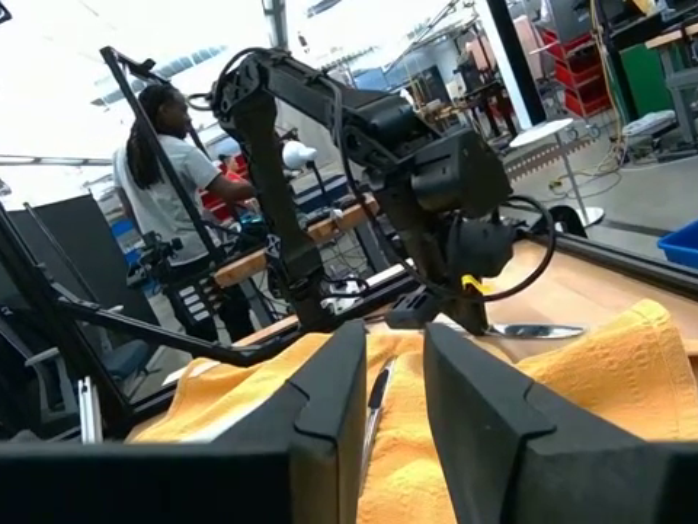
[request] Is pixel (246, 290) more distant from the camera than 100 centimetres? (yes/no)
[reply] yes
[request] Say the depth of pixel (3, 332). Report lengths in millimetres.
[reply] Estimated at 2603 millimetres.
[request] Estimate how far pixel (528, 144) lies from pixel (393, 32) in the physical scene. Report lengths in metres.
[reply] Straight line: 2.841 metres.
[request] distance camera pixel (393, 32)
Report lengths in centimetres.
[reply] 529.9 centimetres from the camera.
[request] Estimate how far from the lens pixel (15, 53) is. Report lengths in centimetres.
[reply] It's roughly 398.2 centimetres from the lens.
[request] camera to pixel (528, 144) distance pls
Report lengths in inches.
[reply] The depth is 126.2 inches.
